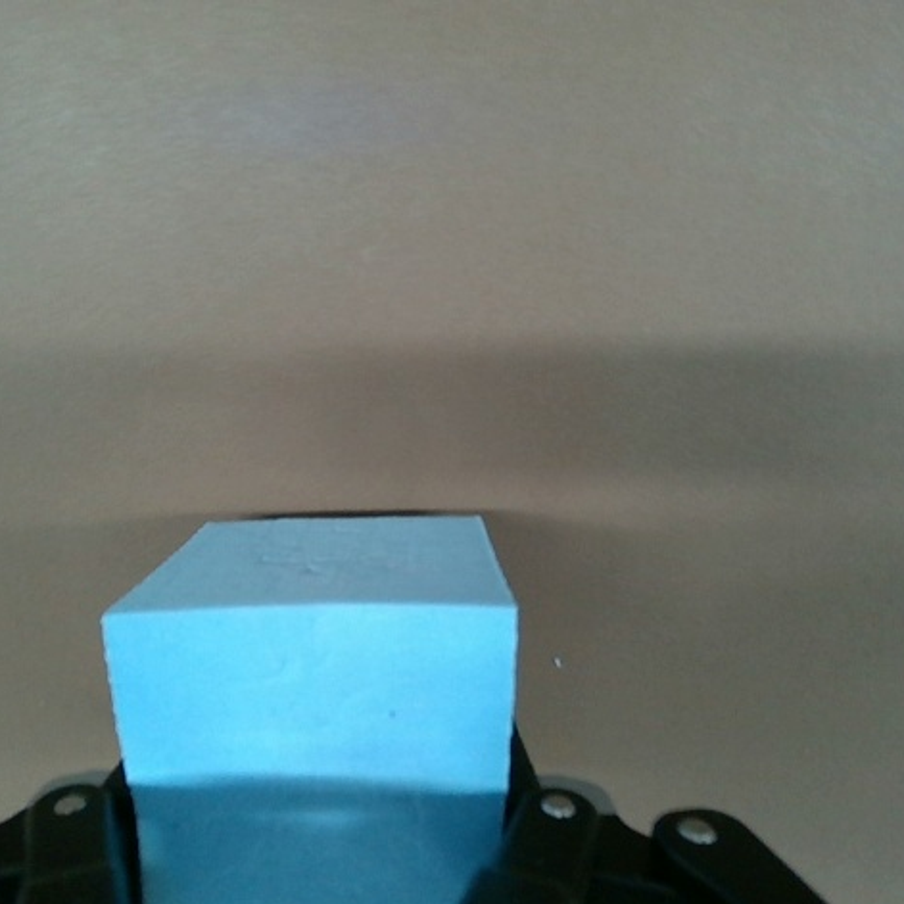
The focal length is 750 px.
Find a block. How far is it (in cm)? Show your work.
Location: (313, 670)
Edges: (116, 718), (511, 718)
Size in the image = 511 - 116 = 395 px
Real size ≈ 5.9 cm
Distance = focal length * real size / size in the image = 750 * 5.9 / 395 = 11.2 cm
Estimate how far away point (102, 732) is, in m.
0.201
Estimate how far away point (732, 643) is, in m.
0.187
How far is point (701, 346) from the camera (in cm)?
16.7
